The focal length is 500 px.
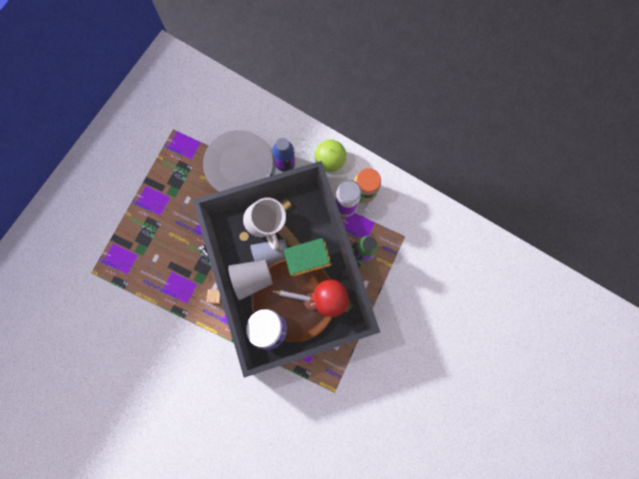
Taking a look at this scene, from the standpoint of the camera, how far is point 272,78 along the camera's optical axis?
2061 millimetres

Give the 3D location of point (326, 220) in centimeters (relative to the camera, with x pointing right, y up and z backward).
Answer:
(1.8, 4.7, -120.9)

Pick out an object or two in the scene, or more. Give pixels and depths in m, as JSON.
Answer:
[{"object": "bottle", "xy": [365, 248], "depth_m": 1.077}, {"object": "plate", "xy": [237, 160], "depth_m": 1.234}, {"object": "sponge", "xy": [307, 256], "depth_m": 1.071}]

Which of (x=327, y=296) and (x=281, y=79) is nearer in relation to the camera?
(x=327, y=296)

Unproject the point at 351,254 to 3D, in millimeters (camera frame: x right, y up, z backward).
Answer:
(70, -34, -1075)

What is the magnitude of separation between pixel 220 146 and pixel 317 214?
296mm

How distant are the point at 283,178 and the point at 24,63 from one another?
21.87 inches

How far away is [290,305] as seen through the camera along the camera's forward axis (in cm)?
115.7

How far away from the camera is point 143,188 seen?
122.1 cm

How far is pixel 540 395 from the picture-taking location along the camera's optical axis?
114.0cm

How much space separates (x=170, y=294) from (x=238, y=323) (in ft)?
0.624

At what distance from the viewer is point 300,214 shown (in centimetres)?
121.1

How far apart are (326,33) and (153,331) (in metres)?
1.506

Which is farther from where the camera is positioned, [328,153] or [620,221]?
[620,221]

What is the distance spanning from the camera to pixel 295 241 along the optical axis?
3.844ft

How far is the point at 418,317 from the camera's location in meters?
1.170

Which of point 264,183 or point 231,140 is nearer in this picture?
point 264,183

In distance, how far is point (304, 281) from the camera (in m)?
1.158
